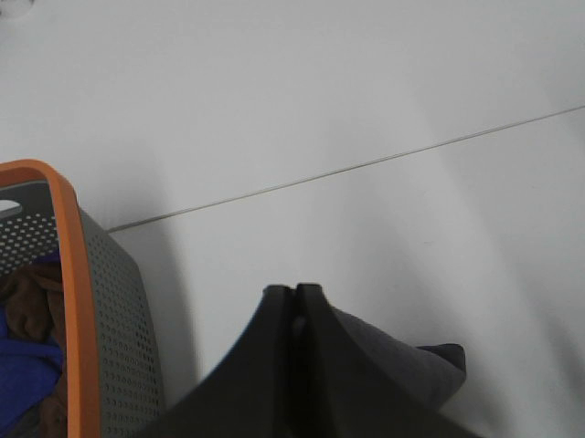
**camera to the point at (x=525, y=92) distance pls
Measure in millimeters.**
About 608 millimeters.

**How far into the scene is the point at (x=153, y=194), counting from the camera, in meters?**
About 0.621 meters.

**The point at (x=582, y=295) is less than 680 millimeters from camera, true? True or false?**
True.

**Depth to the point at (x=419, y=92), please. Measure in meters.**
About 0.638 meters.

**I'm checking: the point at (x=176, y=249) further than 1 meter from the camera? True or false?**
False.

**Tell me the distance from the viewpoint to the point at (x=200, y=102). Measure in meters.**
About 0.696 meters.

